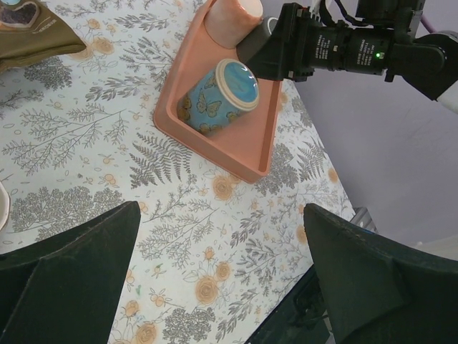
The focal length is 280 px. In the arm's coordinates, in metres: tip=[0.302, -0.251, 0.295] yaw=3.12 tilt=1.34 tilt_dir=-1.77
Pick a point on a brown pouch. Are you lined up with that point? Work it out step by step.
Brown pouch: at (33, 35)
Going straight down, the gripper lands at: (91, 256)
Error right in the picture ≈ -0.122 m
Error up in the picture ≈ 0.218 m
Picture right, in the arm's axes = (cos(yaw), sin(yaw)) = (cos(3.12), sin(3.12)) = (-1.000, 0.022)
Picture up, in the arm's axes = (-sin(yaw), cos(yaw)) = (-0.022, -1.000)
Move = error right × picture right + error up × picture up = -0.122 × (-1.000, 0.022) + 0.218 × (-0.022, -1.000) = (0.117, -0.221) m
New position = tip + move = (0.302, -0.251) + (0.117, -0.221) = (0.419, -0.472) m
Length of the move = √(0.117² + (-0.221)²) = 0.250 m
Lined up (within 0.02 m)? 0.250 ≥ 0.02, so no
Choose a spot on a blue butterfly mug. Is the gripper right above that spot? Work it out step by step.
Blue butterfly mug: at (226, 93)
Going straight down, the gripper lands at: (91, 256)
Error right in the picture ≈ 0.102 m
Error up in the picture ≈ 0.212 m
Picture right, in the arm's axes = (cos(yaw), sin(yaw)) = (cos(3.12), sin(3.12)) = (-1.000, 0.022)
Picture up, in the arm's axes = (-sin(yaw), cos(yaw)) = (-0.022, -1.000)
Move = error right × picture right + error up × picture up = 0.102 × (-1.000, 0.022) + 0.212 × (-0.022, -1.000) = (-0.107, -0.210) m
New position = tip + move = (0.302, -0.251) + (-0.107, -0.210) = (0.195, -0.461) m
Length of the move = √((-0.107)² + (-0.210)²) = 0.236 m
Lined up (within 0.02 m)? 0.236 ≥ 0.02, so no
